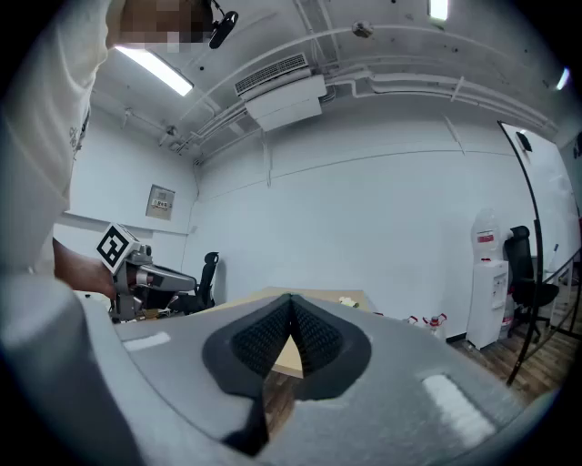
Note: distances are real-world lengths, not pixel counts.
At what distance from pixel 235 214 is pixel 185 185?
1.37 meters

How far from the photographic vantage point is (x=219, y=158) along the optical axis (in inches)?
90.46

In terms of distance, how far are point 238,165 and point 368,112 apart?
2054 mm

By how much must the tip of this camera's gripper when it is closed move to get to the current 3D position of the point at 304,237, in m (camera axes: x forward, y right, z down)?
(1.335, 0.140, 0.012)

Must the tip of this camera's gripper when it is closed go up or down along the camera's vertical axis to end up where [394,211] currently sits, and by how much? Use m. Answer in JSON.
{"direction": "up", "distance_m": 0.236}

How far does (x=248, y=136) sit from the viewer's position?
2059 millimetres

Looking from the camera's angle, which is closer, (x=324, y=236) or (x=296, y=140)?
(x=324, y=236)

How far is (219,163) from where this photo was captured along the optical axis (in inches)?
89.48

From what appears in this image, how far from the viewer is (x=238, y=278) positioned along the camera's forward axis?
1.72 metres

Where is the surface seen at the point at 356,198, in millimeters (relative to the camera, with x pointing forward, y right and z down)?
(1278, 651, -320)

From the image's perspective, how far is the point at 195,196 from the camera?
7.683 ft

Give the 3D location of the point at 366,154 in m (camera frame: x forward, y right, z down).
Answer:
(1.289, 0.817, -0.842)

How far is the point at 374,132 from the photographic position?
127.3 cm

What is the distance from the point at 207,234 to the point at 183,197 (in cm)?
90.9

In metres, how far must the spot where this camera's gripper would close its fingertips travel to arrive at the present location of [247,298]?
1.13

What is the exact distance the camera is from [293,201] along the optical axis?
155.6 cm

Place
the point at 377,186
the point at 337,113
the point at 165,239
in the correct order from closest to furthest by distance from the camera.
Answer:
the point at 377,186
the point at 337,113
the point at 165,239

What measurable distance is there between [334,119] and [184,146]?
250.2 centimetres

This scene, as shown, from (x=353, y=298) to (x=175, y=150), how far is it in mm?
3418

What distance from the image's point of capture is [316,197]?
1.45m

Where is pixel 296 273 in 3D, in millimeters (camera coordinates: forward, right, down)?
(1417, 47, 451)

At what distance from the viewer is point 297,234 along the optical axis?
1.48 m

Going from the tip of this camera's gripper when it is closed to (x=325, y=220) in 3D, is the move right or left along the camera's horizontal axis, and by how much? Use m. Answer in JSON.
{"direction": "right", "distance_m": 0.349}

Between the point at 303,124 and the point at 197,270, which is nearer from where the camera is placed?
the point at 303,124

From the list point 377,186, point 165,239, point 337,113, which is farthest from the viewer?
point 165,239

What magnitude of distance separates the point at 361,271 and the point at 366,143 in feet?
4.58

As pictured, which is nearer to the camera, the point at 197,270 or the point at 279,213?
the point at 279,213
